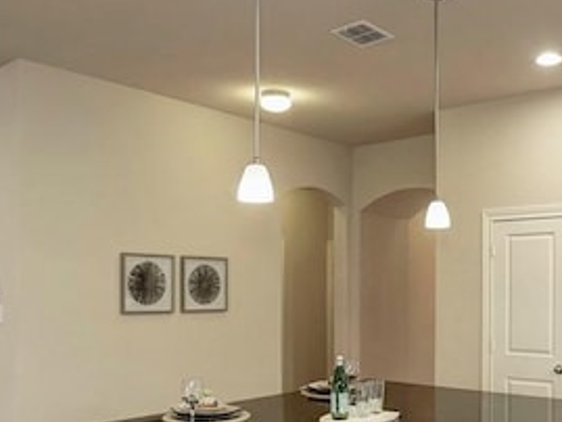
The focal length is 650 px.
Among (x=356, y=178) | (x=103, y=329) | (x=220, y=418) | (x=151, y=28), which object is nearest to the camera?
(x=220, y=418)

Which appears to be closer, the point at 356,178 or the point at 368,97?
the point at 368,97

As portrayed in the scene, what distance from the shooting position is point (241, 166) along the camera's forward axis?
573cm

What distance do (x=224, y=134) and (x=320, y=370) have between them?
3361 mm

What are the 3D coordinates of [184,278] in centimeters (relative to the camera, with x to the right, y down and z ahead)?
(-73, 55, 524)

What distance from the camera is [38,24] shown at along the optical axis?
402 centimetres

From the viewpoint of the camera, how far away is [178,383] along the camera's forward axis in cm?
512

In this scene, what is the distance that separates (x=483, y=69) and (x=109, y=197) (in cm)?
273

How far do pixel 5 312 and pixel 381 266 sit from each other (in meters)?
3.82

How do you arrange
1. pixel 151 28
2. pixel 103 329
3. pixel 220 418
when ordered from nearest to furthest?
pixel 220 418, pixel 151 28, pixel 103 329

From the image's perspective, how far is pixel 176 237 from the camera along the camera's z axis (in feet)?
17.2

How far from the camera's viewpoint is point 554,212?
4.55 meters

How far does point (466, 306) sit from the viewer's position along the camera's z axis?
5.02 meters

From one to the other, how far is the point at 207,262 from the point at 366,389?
2.82 metres

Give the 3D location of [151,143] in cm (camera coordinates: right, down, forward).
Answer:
(-93, -48, 521)

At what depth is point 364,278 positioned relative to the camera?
6731mm

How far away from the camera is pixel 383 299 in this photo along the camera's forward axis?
7023 mm

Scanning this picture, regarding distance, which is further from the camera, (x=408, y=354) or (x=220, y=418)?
(x=408, y=354)

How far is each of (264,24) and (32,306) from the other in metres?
2.34

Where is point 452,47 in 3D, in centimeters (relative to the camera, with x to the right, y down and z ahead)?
(103, -97, 396)

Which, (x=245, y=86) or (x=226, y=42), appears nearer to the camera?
(x=226, y=42)

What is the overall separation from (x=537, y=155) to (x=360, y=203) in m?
2.36

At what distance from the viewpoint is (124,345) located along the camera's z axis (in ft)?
15.9
